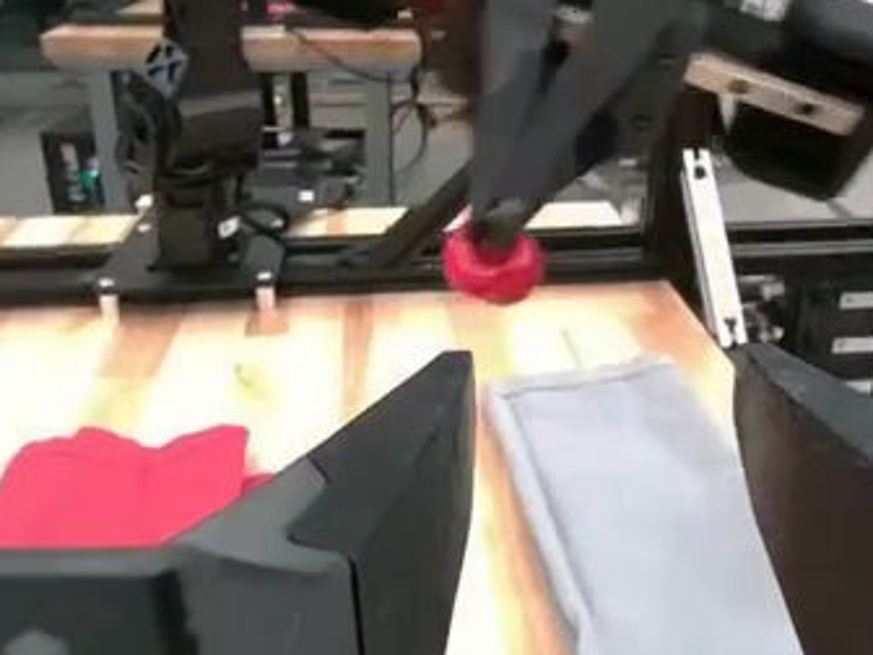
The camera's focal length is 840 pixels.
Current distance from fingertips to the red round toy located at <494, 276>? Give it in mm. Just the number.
103

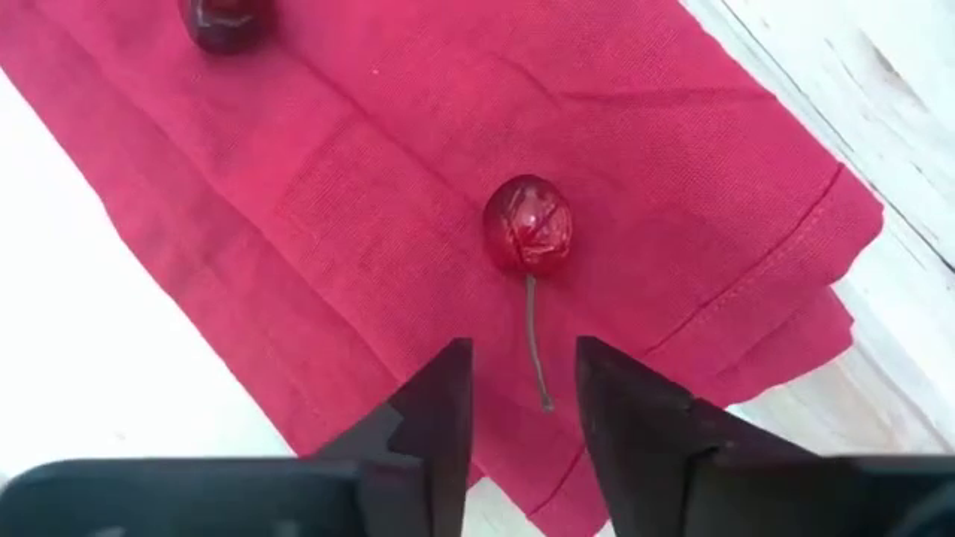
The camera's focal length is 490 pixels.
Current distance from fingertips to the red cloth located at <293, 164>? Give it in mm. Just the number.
73

